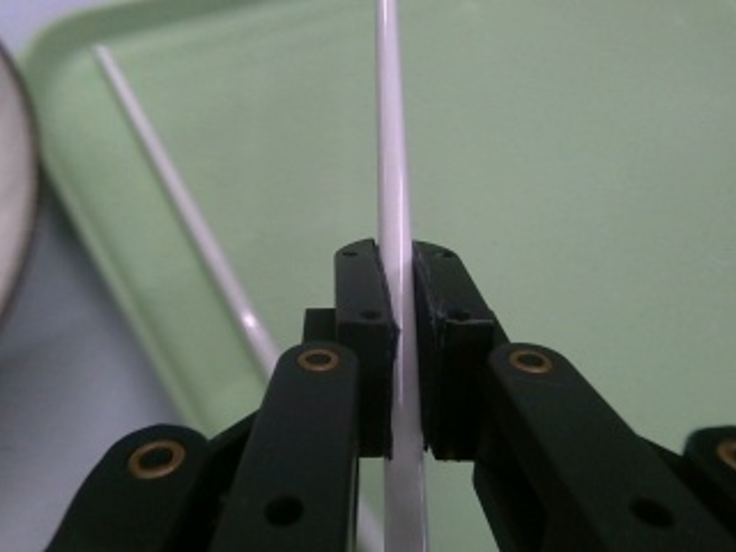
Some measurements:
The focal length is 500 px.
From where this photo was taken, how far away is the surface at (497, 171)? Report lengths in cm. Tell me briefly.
The depth of the surface at (497, 171) is 19 centimetres.
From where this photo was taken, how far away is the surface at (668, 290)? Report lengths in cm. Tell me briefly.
The depth of the surface at (668, 290) is 20 centimetres.
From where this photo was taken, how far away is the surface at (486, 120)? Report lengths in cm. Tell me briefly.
The depth of the surface at (486, 120) is 20 centimetres.
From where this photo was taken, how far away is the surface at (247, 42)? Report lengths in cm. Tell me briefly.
The depth of the surface at (247, 42) is 18 centimetres.
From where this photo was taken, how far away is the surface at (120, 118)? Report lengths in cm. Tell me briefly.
The depth of the surface at (120, 118) is 16 centimetres.
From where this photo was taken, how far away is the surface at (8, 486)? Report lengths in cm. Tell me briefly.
The depth of the surface at (8, 486) is 11 centimetres.
